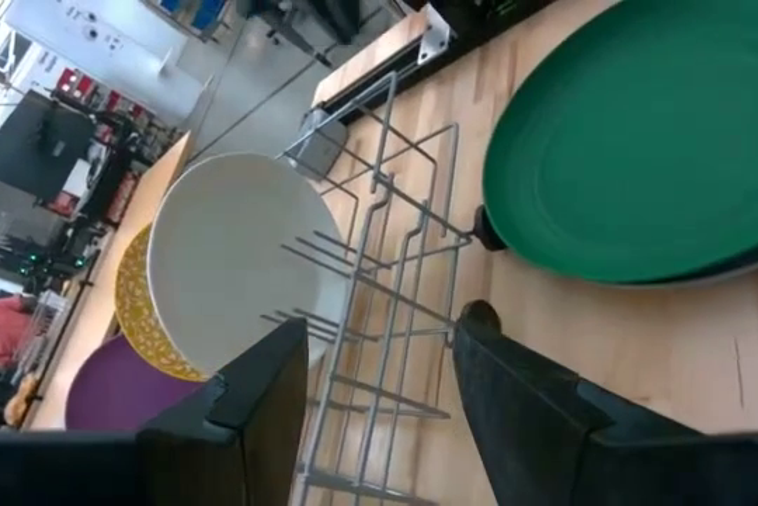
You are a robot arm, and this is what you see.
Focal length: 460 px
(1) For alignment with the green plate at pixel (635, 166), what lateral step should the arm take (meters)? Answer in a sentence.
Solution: To line the gripper up with the green plate at pixel (635, 166), it needs to move 0.212 meters right.
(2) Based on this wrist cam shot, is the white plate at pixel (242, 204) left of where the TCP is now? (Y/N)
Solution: Y
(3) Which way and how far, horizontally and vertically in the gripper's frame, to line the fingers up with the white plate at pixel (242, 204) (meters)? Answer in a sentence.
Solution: The alignment correction needed for the white plate at pixel (242, 204) in the gripper frame is 0.110 meters left and 0.050 meters down.
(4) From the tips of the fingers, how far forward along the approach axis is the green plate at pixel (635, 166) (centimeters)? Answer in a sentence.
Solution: The forward distance from the fingertips along the approach axis to the green plate at pixel (635, 166) is 24.9 centimeters.
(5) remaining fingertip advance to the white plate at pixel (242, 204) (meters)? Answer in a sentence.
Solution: In the pointing direction, the distance still to close between the jaws and the white plate at pixel (242, 204) is 0.350 meters.
